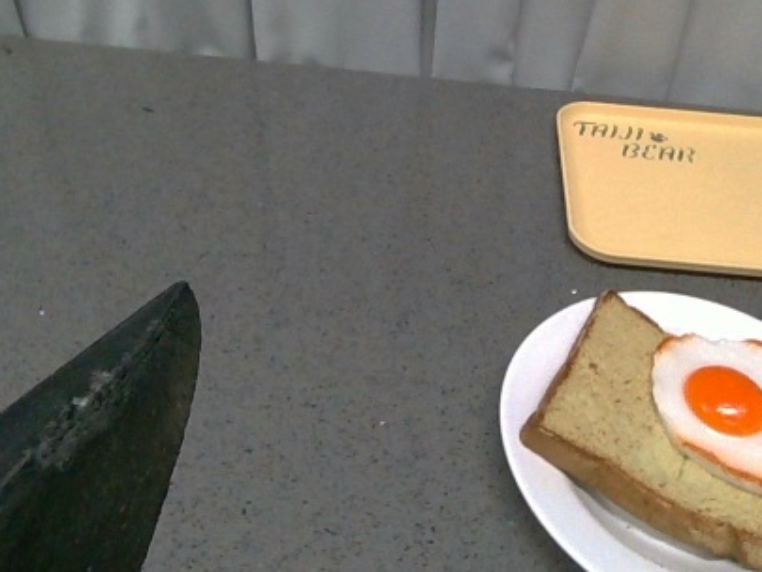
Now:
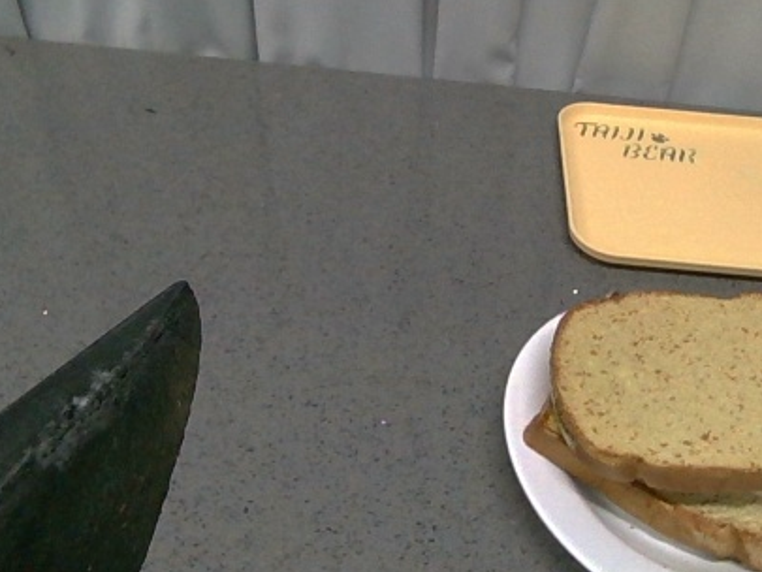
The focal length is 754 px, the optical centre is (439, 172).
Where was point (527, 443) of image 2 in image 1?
[524, 443]
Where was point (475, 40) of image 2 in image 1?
[473, 39]
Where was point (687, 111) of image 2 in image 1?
[686, 111]
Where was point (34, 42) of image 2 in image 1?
[31, 40]
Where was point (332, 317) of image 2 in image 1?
[330, 316]
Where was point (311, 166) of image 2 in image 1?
[309, 165]
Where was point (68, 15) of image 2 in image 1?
[65, 14]
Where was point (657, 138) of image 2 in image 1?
[656, 137]
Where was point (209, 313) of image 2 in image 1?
[208, 313]
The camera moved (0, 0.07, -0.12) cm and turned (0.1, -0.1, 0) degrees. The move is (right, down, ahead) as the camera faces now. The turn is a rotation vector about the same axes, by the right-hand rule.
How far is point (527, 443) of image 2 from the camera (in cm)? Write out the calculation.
In image 1: (524, 443)
Lens distortion: small
Without the rotation = (524, 443) rotated by (-0.1, 0.1, 0) degrees = (525, 445)
Disparity in x = 525 - 527 = -2 px, too small to triangulate
Depth ≈ 36.6 cm
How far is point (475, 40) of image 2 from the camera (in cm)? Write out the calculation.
In image 1: (473, 39)
Lens distortion: small
Without the rotation = (473, 39) rotated by (-0.1, 0.1, 0) degrees = (474, 40)
Disparity in x = 474 - 475 = -1 px, too small to triangulate
Depth ≈ 73.4 cm
